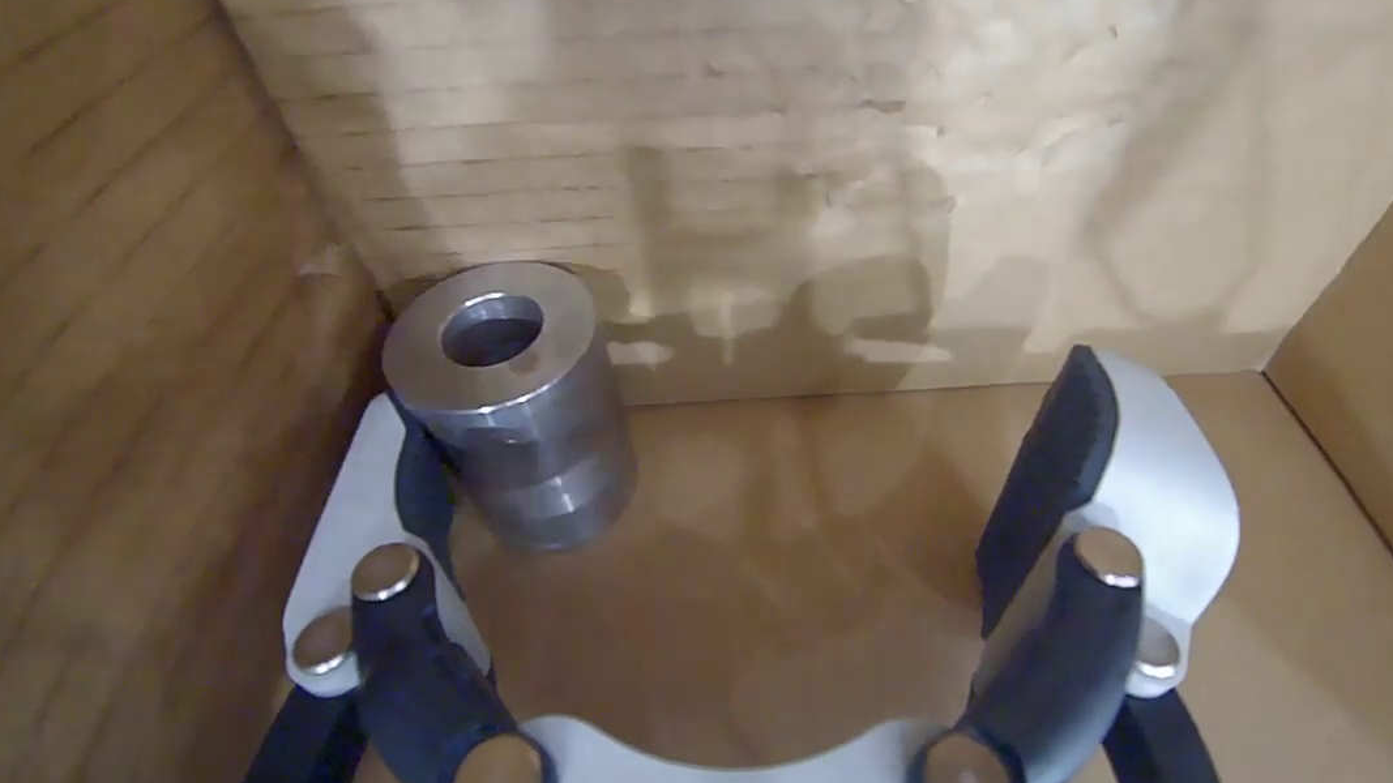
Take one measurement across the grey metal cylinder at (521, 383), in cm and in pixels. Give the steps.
Physical size ≈ 6.5 cm
Opposite edges: (446, 279), (617, 517)
Apparent size = √((617 - 446)² + (517 - 279)²) = 293 px
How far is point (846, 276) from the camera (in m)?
0.149
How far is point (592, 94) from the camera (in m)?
0.114
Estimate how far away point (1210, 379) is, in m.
0.181
